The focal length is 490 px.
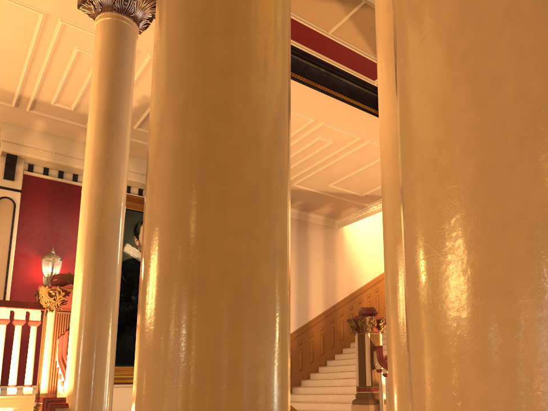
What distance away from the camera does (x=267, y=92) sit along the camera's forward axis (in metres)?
1.23

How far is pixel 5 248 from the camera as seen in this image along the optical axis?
26.8 ft

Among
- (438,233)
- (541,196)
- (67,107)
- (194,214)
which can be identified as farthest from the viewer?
(67,107)

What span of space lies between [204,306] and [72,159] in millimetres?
8628

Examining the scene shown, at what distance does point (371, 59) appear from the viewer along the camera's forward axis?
659cm

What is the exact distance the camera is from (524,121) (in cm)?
40

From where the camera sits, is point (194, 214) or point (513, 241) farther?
point (194, 214)

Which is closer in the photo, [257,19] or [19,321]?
[257,19]

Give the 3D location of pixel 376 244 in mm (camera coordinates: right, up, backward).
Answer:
(2814, -1049, -13346)

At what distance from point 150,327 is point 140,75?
6.75m

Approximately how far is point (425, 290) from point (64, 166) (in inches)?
368

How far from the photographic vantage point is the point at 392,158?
172 cm

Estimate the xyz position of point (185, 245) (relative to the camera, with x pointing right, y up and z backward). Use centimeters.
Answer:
(-18, -8, -105)

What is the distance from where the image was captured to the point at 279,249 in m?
1.13

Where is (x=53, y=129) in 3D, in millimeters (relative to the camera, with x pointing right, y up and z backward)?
(-3569, 1181, -8707)

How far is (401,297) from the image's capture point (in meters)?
1.54

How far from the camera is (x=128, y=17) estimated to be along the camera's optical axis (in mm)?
4915

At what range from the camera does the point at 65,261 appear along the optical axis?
28.5ft

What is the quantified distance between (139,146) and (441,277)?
917 centimetres

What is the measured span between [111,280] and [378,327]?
4.47 meters

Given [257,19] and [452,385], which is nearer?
[452,385]

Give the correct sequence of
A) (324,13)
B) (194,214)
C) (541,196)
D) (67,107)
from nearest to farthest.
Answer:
(541,196) → (194,214) → (324,13) → (67,107)

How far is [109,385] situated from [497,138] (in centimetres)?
399
